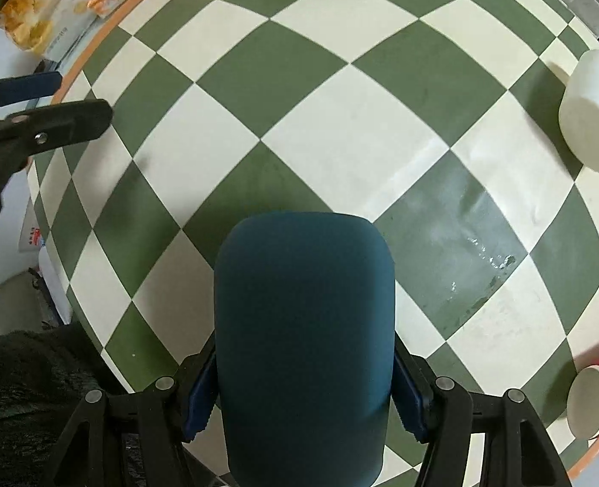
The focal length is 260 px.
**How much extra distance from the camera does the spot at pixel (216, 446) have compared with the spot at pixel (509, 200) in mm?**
69 millimetres

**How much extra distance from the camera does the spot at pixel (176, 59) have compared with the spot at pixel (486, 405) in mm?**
126 millimetres

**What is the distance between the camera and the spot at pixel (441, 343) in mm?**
159 millimetres

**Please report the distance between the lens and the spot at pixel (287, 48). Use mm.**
164 millimetres

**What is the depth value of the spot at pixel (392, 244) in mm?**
162 millimetres

